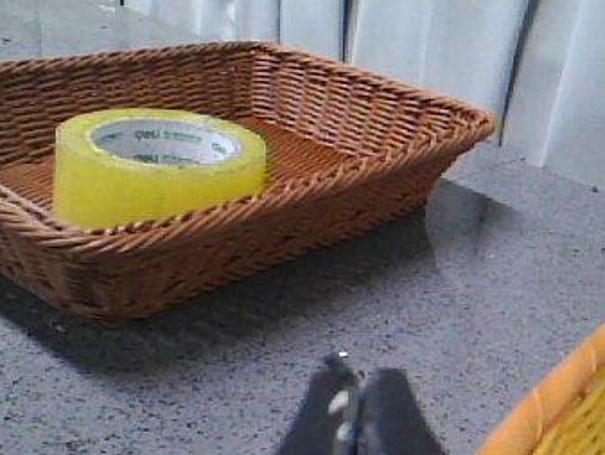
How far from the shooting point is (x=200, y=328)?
0.42 metres

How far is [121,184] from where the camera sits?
1.401 ft

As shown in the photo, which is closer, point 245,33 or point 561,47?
point 561,47

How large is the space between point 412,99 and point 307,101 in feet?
0.30

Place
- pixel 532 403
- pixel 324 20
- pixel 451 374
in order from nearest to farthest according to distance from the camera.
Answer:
1. pixel 532 403
2. pixel 451 374
3. pixel 324 20

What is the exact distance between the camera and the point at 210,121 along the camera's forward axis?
1.682 feet

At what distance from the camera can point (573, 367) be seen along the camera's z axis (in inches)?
12.00

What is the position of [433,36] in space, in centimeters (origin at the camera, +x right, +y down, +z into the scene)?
(11.3, -16.5, 74.8)

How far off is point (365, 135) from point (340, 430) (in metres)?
0.55

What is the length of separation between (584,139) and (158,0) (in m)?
0.55

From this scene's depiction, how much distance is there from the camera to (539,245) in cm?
56.2

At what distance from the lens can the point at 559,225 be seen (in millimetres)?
596

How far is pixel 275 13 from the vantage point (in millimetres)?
879

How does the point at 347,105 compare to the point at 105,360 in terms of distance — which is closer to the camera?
the point at 105,360

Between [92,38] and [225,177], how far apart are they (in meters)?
0.52

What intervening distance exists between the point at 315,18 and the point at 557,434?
0.62 m

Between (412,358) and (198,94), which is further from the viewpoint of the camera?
(198,94)

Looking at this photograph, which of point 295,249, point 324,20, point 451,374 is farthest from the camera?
point 324,20

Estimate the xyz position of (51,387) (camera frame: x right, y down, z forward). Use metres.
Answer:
(-0.102, 0.065, 0.372)

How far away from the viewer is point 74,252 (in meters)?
0.35

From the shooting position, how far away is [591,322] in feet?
1.57

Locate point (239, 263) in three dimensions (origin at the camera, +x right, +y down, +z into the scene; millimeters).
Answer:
(-32, 18, 454)

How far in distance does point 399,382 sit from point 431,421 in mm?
284
